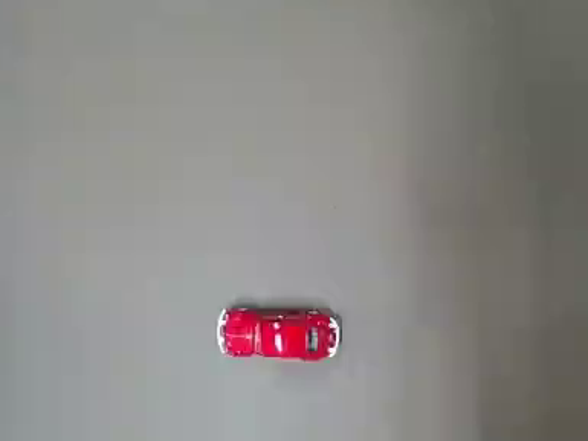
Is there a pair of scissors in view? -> No, there isn't.
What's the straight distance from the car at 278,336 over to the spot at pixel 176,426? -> Approximately 15.0 cm
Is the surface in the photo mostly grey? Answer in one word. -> Yes
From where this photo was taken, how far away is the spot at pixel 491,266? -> Approximately 55.5 cm
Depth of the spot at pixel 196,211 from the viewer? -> Approximately 58.9 cm
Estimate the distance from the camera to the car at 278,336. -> Approximately 55.6 cm
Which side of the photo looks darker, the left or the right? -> The right side looks darker, with soft shadows across the surface.
